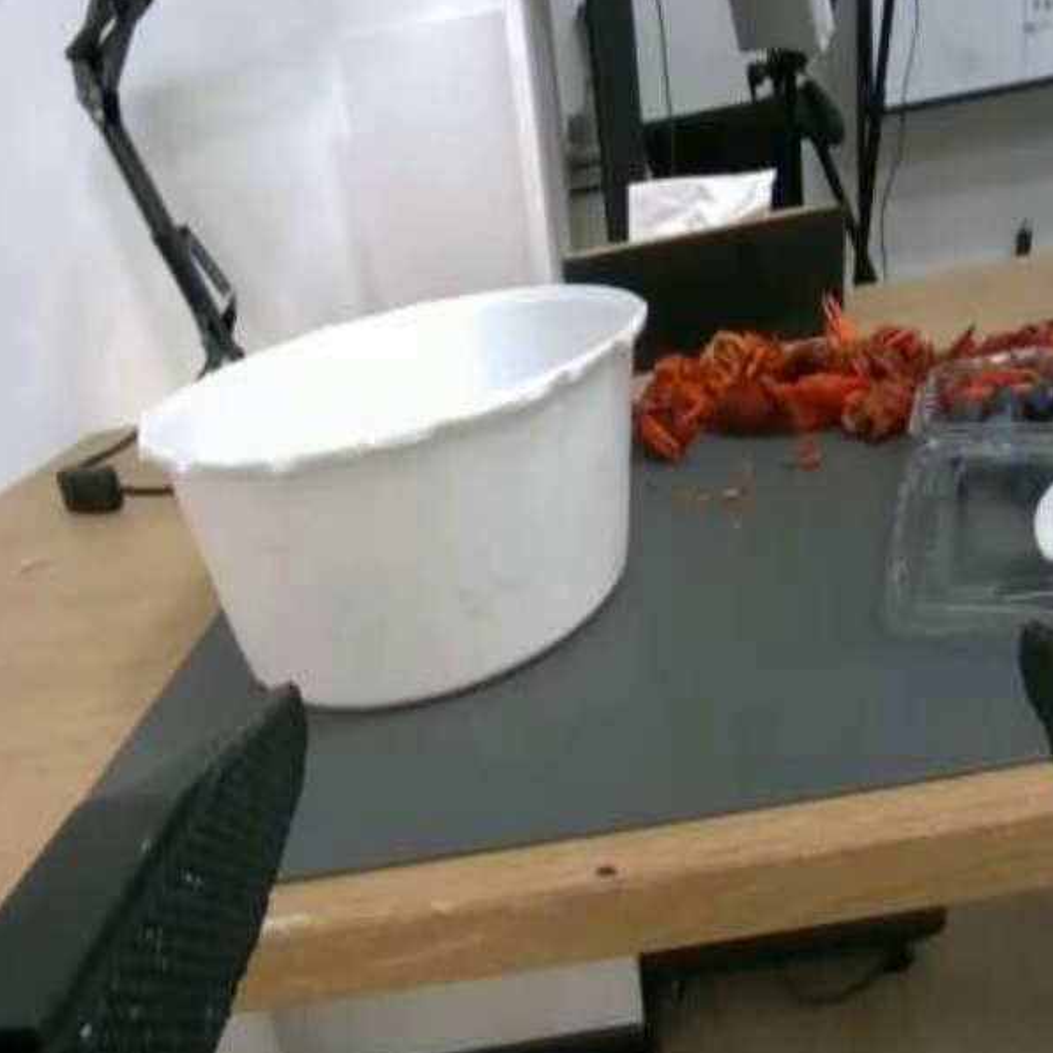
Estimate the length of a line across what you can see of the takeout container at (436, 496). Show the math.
Physical size ≈ 17.6 cm
Endpoints: (204, 558), (627, 446)
Size in the image = √((627 − 204)² + (558 − 446)²) = 438 px
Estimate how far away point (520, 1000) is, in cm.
114.9
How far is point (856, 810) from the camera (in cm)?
25.7
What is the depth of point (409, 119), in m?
0.763
